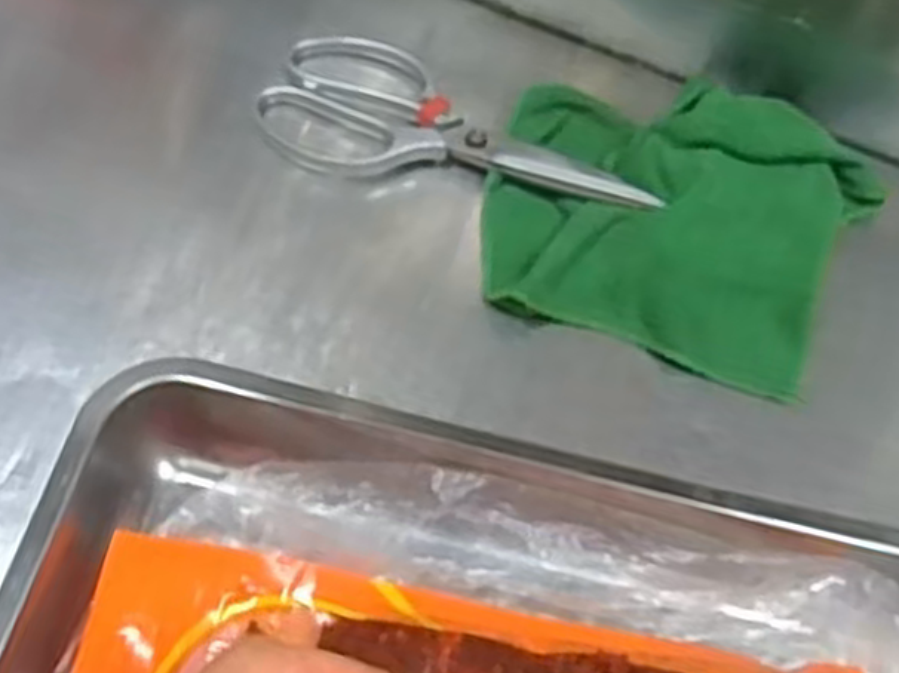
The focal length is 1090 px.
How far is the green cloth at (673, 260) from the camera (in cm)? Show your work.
Edges: (521, 95), (871, 213)
Actual size ≈ 19.4 cm
Size in the image = √((871 − 521)² + (213 − 95)²) = 369 px
Distance = focal length × actual size / size in the image = 1090 × 19.4 / 369 = 57.3 cm
